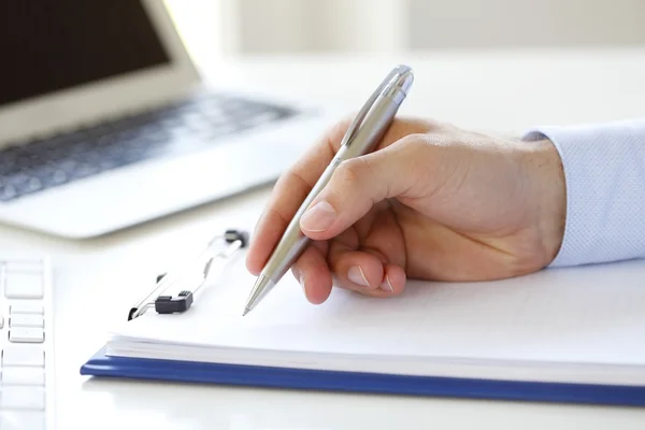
Q1. Which is of larger size, the pen clip at column 372, row 100 or the pen at column 347, row 149?
A1. pen

